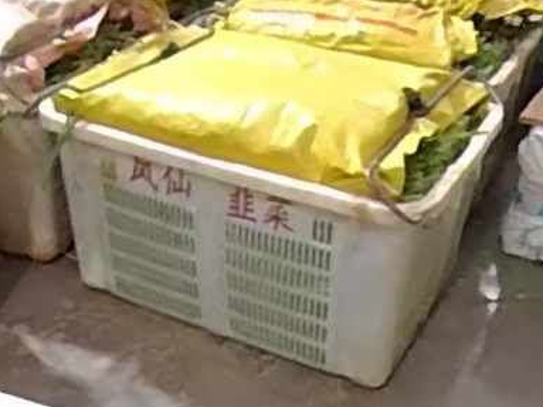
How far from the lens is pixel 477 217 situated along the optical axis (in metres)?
1.873

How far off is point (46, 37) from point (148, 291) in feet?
1.628

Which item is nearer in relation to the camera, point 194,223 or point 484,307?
point 194,223

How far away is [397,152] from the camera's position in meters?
1.124

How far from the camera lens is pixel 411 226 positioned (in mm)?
1132

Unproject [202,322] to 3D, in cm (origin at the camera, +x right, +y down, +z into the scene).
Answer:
(-11.9, 20.5, 140.5)

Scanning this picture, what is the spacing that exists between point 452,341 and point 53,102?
0.791 metres

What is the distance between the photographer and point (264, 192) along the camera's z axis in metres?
1.196

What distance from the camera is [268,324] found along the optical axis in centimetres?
132.5

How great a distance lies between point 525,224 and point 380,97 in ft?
1.851

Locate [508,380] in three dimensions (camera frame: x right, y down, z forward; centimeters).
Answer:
(39.3, 29.4, 132.8)

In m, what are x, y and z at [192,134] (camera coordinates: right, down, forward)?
(-0.117, -0.102, 1.199)

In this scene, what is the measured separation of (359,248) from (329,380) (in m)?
0.270

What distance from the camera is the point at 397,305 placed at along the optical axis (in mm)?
1204

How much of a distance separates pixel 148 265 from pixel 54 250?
24.8 cm

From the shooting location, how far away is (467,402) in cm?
127.5

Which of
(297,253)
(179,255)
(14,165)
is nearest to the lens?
(297,253)

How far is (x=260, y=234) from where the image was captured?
4.062 ft

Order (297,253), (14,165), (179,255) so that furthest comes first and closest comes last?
1. (14,165)
2. (179,255)
3. (297,253)

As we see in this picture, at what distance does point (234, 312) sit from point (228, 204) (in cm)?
21.1

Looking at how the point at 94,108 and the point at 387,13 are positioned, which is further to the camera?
the point at 387,13

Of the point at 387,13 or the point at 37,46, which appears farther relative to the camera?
the point at 387,13

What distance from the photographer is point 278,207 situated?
1201 millimetres
